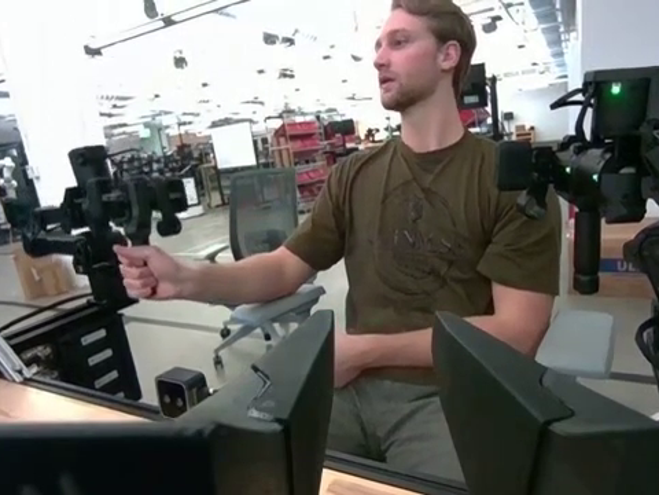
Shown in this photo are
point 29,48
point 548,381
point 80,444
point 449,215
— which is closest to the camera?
point 80,444

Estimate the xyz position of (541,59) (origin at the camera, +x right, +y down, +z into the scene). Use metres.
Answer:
(1.902, -1.681, 3.915)

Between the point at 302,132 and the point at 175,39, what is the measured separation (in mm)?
1407

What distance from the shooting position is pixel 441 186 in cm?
63.0

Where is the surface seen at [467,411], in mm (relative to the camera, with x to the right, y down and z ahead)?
(26, 30, 81)

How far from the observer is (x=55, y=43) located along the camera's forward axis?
3311 millimetres

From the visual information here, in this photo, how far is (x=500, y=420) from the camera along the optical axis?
0.068 m

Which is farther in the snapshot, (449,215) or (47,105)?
(47,105)

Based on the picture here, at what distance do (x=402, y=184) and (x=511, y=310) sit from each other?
0.233m

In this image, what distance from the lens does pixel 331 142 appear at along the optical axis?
427.9cm

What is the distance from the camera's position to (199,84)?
416.7 centimetres

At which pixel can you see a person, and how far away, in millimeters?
(429,206), 635 millimeters

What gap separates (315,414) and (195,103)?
4524 mm

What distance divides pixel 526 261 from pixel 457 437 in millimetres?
536

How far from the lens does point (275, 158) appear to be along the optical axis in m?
4.261

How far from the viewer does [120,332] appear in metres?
0.830

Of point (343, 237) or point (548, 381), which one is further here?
point (343, 237)

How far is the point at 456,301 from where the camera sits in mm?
627
